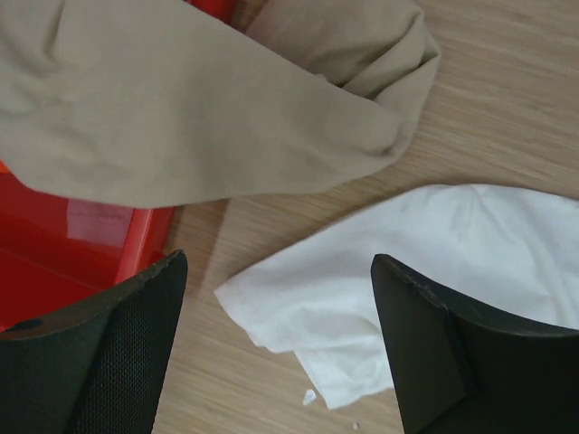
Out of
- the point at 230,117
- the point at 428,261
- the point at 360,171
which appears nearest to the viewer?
the point at 230,117

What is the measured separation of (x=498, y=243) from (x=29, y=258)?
1.256 feet

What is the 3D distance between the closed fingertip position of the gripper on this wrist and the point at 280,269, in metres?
0.120

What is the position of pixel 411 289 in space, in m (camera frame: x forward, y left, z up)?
(0.107, -0.037, -0.021)

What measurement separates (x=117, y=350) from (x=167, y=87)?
0.527ft

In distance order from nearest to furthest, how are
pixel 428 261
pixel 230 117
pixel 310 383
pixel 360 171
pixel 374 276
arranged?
1. pixel 374 276
2. pixel 230 117
3. pixel 360 171
4. pixel 428 261
5. pixel 310 383

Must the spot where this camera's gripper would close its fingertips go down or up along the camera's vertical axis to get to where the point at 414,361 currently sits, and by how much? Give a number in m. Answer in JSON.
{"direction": "down", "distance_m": 0.024}

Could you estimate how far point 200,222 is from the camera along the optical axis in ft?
0.953

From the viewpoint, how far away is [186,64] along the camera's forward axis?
20.0 centimetres

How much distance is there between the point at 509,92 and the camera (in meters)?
0.246

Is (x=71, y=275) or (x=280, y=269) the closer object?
(x=280, y=269)

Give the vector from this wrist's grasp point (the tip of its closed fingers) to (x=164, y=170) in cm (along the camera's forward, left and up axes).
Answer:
(5.6, 7.0, 4.6)

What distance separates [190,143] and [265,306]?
0.131 metres

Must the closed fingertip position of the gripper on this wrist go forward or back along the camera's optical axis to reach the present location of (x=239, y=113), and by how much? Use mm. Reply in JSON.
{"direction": "forward", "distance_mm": 56}

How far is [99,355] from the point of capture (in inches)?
3.11

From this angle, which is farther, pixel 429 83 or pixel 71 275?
pixel 71 275

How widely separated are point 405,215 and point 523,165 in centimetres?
9.1

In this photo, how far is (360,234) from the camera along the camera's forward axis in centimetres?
26.3

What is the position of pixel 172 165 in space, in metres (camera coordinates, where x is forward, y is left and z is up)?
(0.205, 0.068, 0.031)

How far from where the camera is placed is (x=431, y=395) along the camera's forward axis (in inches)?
3.68

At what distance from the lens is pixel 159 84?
0.668 ft

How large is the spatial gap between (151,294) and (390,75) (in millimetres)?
211

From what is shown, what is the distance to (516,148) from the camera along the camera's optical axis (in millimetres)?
251

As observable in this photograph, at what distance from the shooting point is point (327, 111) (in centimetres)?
20.8

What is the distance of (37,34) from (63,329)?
20.8 centimetres

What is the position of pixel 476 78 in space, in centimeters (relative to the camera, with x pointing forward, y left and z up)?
(24.8, -13.1, 9.9)
